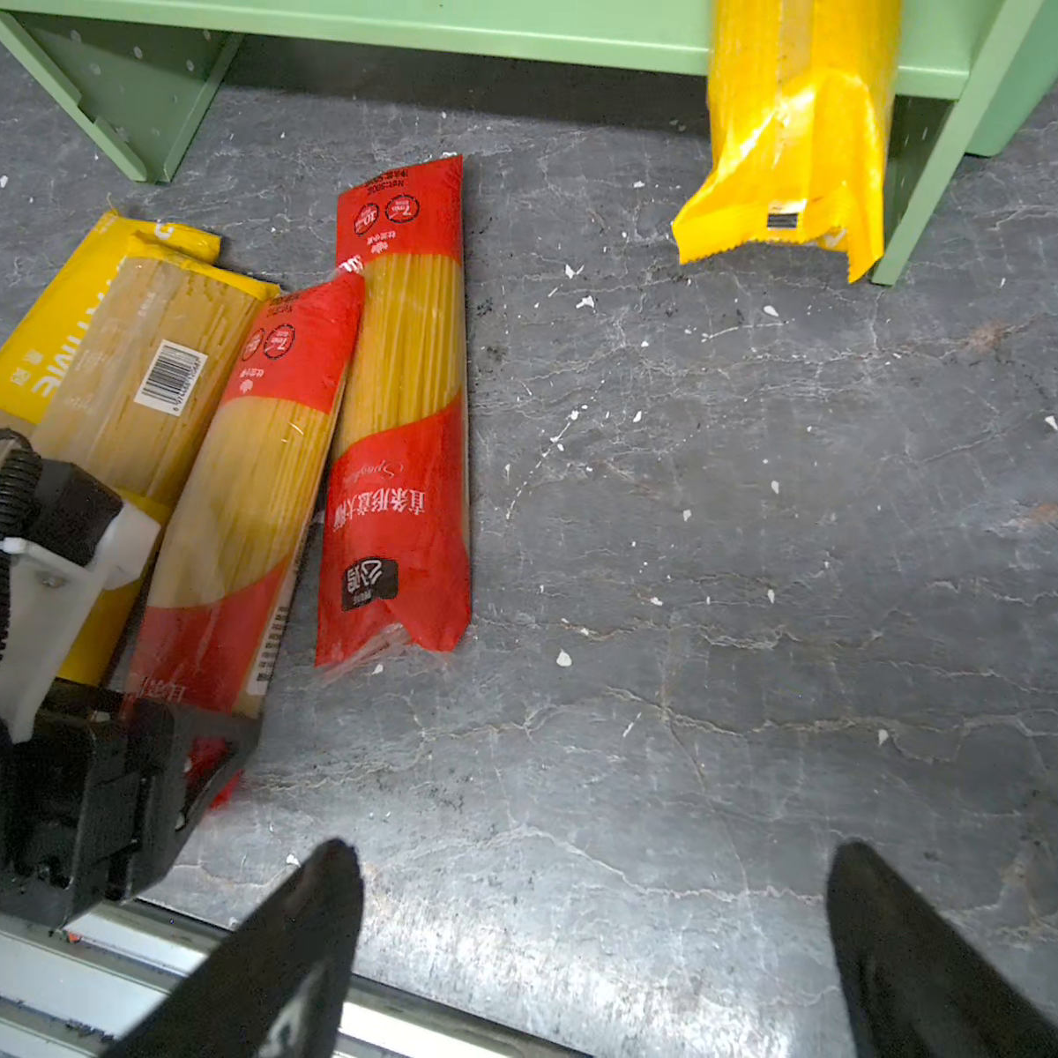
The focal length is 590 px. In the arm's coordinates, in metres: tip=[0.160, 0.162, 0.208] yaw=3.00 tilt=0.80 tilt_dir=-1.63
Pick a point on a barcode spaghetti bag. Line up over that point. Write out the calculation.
Barcode spaghetti bag: pixel (396, 534)
Going straight down, the gripper lands at: (640, 789)
Gap right in the picture ≈ -0.118 m
Gap up in the picture ≈ 0.108 m
Picture right, in the arm's axes = (cos(yaw), sin(yaw)) = (cos(3.00), sin(3.00)) = (-0.990, 0.141)
Picture up, in the arm's axes = (-sin(yaw), cos(yaw)) = (-0.141, -0.990)
Move = gap right × picture right + gap up × picture up = -0.118 × (-0.990, 0.141) + 0.108 × (-0.141, -0.990) = (0.102, -0.124) m
New position = tip + move = (0.160, 0.162) + (0.102, -0.124) = (0.262, 0.038) m
Distance to move = √(0.102² + (-0.124)²) = 0.161 m
Lined up to begin with (within 0.02 m)? 0.161 ≥ 0.02, so no
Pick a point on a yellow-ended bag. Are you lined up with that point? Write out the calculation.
Yellow-ended bag: pixel (801, 56)
Going straight down, the gripper lands at: (640, 789)
Gap right in the picture ≈ 0.056 m
Gap up in the picture ≈ 0.206 m
Picture right, in the arm's axes = (cos(yaw), sin(yaw)) = (cos(3.00), sin(3.00)) = (-0.990, 0.141)
Picture up, in the arm's axes = (-sin(yaw), cos(yaw)) = (-0.141, -0.990)
Move = gap right × picture right + gap up × picture up = 0.056 × (-0.990, 0.141) + 0.206 × (-0.141, -0.990) = (-0.084, -0.196) m
New position = tip + move = (0.160, 0.162) + (-0.084, -0.196) = (0.076, -0.034) m
Distance to move = √((-0.084)² + (-0.196)²) = 0.213 m
Lined up (within 0.02 m)? 0.213 ≥ 0.02, so no
